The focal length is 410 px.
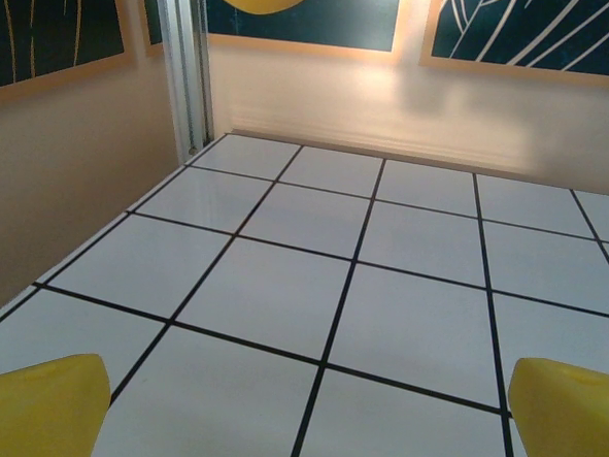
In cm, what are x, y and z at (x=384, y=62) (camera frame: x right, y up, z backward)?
(8.7, 18.0, -44.2)

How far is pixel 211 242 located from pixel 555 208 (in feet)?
1.08

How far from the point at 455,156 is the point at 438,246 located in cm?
17.5

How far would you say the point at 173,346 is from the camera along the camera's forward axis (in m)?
0.24

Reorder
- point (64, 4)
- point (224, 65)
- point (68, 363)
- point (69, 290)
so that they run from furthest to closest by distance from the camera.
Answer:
1. point (224, 65)
2. point (64, 4)
3. point (69, 290)
4. point (68, 363)

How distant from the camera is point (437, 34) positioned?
0.41 meters

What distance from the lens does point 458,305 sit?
11.05 inches

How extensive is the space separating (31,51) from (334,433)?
0.34 metres

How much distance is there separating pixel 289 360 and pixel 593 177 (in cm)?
40.2

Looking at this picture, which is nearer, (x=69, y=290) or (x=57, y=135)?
(x=69, y=290)

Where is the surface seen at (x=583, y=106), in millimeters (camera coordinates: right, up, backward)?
(283, 123, -410)

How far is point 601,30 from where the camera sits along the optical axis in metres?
0.38

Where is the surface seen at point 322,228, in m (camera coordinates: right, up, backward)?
(0.015, 0.000, -0.350)

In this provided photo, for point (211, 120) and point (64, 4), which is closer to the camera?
point (64, 4)

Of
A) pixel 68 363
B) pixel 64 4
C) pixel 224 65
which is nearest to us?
pixel 68 363

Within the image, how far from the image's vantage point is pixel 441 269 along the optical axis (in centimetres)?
31.2

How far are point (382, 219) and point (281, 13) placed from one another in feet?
0.85

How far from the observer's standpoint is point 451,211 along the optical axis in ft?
1.26

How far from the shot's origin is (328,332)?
10.04 inches

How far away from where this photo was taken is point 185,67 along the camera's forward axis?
18.87 inches

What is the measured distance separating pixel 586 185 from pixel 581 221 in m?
0.09

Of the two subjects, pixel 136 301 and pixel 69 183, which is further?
pixel 69 183

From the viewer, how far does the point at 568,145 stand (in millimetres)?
431
